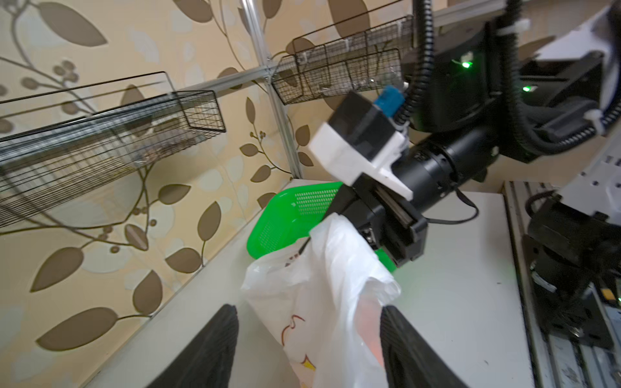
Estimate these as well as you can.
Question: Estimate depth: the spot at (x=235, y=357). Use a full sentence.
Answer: The spot at (x=235, y=357) sits 40.7 centimeters from the camera.

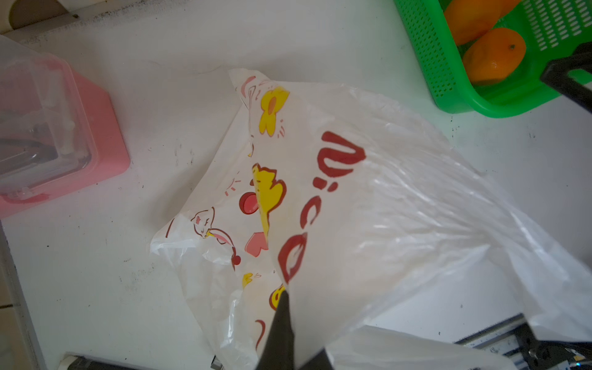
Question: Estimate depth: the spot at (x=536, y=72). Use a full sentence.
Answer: The spot at (x=536, y=72) sits 36.6 centimeters from the camera.

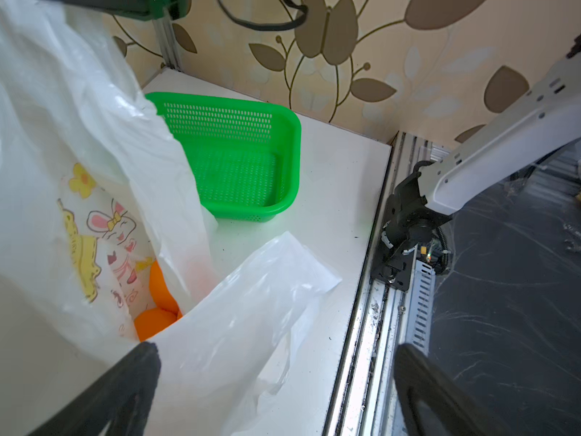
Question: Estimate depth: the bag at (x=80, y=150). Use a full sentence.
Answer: The bag at (x=80, y=150) sits 18.2 centimeters from the camera.

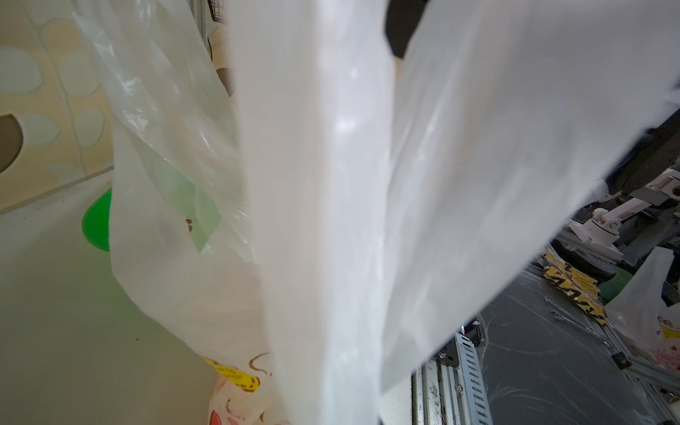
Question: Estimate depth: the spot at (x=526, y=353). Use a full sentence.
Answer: The spot at (x=526, y=353) sits 48.7 centimeters from the camera.

